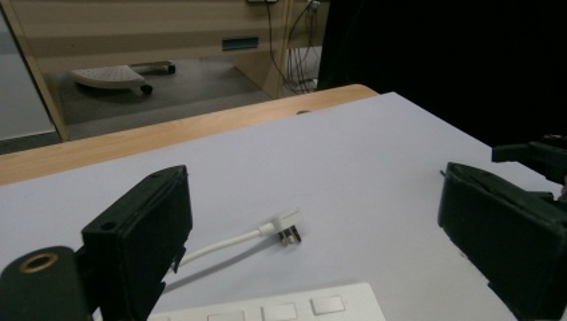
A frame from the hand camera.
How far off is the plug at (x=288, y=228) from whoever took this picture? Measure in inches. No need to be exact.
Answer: That's 13 in.
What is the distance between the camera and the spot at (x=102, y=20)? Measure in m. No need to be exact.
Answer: I'd say 1.18 m.
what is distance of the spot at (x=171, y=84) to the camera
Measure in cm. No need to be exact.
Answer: I'd say 187 cm.
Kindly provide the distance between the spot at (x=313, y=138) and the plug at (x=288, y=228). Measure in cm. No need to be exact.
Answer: About 22 cm apart.
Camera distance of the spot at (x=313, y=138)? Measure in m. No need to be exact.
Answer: Somewhere near 0.50 m.
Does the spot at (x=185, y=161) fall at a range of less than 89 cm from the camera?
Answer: Yes
